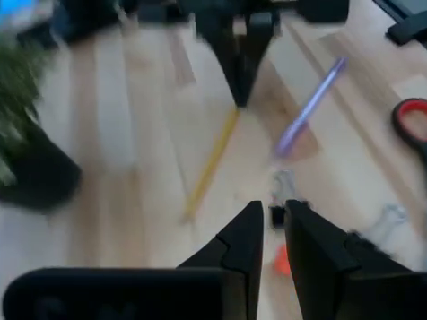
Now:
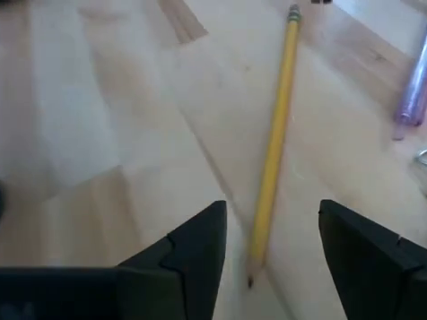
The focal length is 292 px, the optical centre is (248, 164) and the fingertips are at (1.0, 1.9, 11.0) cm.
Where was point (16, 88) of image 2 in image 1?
[86, 108]
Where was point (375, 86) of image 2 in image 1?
[274, 129]
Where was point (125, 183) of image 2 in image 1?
[137, 173]
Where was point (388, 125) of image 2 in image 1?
[270, 154]
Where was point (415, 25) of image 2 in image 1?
[313, 86]
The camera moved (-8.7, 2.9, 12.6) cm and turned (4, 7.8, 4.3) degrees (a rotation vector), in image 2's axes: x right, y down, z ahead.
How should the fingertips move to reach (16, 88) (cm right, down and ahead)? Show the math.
In image 1: (86, 108)
Lens distortion: small
Without the rotation = (86, 108) rotated by (-4, -7.8, -4.3) degrees = (28, 140)
Parallax in y = 140 − 88 = 52 px
Pixels from centre = 140 − 164 = -24 px
Depth = (focal length × move down − pixels from centre × move ahead) ÷ parallax = (292 × 2.9 − (-24) × 12.6) ÷ 52 = (846.8 − (-302.4)) ÷ 52 = 1149.2 ÷ 52 = 22.1 cm
Right of the camera ≈ -17.9 cm
Down from the camera ≈ -5.8 cm
Offset = (right, down, depth) − fingertips = (-17.9, -5.8, 22.1) − (1.0, 1.9, 11.0) = (-18.9, -7.7, 11.1) cm
Between the fingers? no
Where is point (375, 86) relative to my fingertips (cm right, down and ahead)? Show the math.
In image 1: (274, 129)
Lens distortion: small
Without the rotation = (274, 129) rotated by (-4, -7.8, -4.3) degrees = (232, 149)
Parallax in x = 232 − 375 = -143 px
Pixels from centre = 232 − 248 = -16 px
Depth = (focal length × move right − pixels from centre × move ahead) ÷ parallax = (292 × (-8.7) − (-16) × 12.6) ÷ (-143) = (-2540.4 − (-201.6)) ÷ (-143) = -2338.8 ÷ (-143) = 16.4 cm
Right of the camera = (x − centre x) × depth ÷ focal length = (375 − 248) × 16.4 ÷ 292 = 7.1 cm
Down from the camera = (y − centre y) × depth ÷ focal length = (86 − 164) × 16.4 ÷ 292 = -4.4 cm
Offset = (right, down, depth) − fingertips = (7.1, -4.4, 16.4) − (1.0, 1.9, 11.0) = (6.1, -6.3, 5.4) cm
Between the fingers? no
